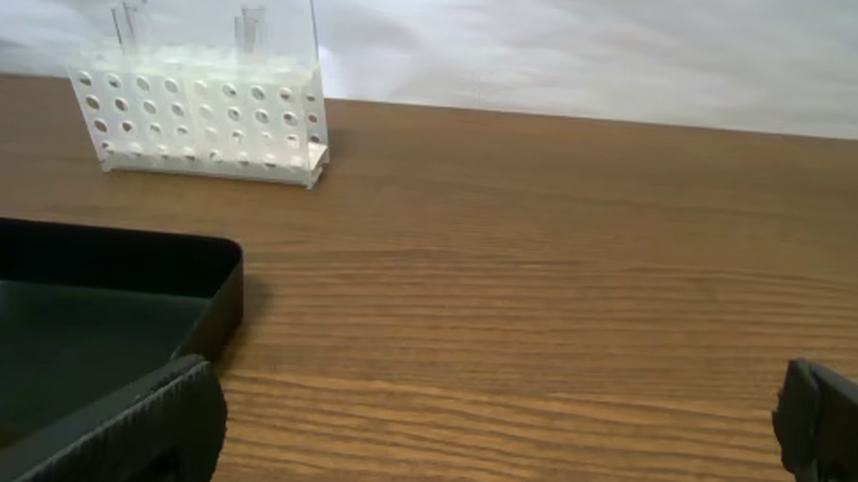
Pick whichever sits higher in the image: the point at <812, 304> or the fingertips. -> The point at <812, 304>
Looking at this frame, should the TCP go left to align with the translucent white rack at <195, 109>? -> Yes
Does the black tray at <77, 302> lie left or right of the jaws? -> Left
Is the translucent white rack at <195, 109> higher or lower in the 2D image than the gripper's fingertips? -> Higher
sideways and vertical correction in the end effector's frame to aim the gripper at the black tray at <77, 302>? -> Left: 25.5 centimetres / down: 13.2 centimetres
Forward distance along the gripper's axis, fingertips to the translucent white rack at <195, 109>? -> 34.9 centimetres
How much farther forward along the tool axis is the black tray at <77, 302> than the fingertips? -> 19.8 centimetres
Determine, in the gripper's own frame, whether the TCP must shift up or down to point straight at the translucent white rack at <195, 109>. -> Down
